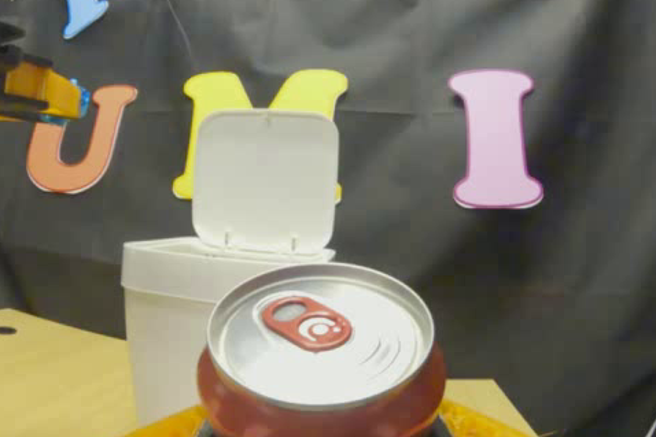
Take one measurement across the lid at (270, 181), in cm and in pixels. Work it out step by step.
Physical size ≈ 19.0 cm
Opposite edges: (193, 177), (336, 185)
Size in pixels = √((336 - 193)² + (185 - 177)²) = 143 px
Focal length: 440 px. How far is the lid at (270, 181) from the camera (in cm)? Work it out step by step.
Depth = focal length × physical size / size in pixels = 440 × 19.0 / 143 = 58.5 cm
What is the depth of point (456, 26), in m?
0.81
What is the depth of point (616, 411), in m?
0.67
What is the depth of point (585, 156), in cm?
72.1
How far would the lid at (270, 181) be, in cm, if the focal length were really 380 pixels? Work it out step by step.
Depth = focal length × physical size / size in pixels = 380 × 19.0 / 143 = 50.5 cm
